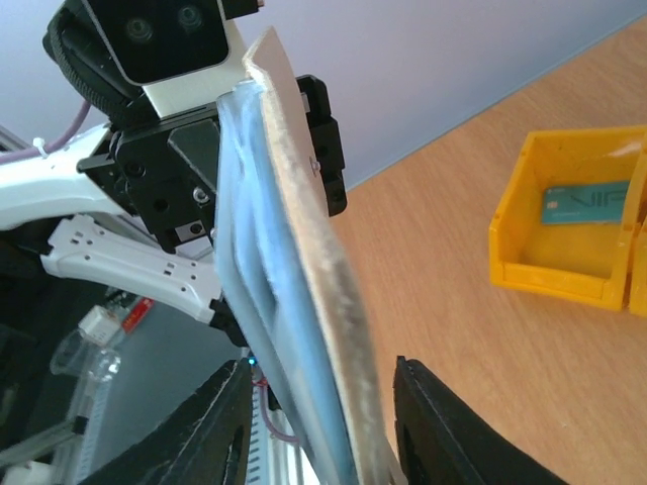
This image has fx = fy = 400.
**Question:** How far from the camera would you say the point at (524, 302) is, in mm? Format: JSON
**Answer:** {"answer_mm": 432}

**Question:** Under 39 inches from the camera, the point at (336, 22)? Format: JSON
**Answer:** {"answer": true}

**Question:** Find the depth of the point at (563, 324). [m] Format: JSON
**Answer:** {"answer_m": 0.396}

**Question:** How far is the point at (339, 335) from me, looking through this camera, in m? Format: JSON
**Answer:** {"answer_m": 0.070}

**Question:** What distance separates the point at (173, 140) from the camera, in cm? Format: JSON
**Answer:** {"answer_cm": 15.5}

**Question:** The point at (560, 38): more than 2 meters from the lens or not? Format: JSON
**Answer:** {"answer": false}

